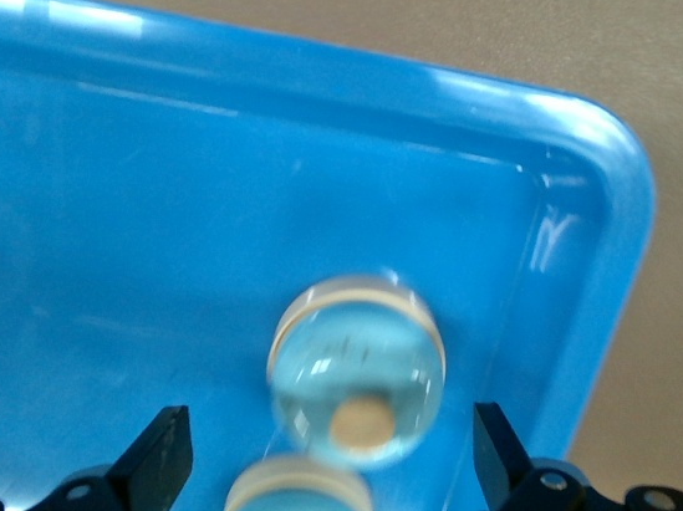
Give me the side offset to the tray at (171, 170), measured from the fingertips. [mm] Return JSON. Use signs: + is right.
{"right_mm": -55}
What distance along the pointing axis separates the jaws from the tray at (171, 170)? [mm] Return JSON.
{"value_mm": 10}
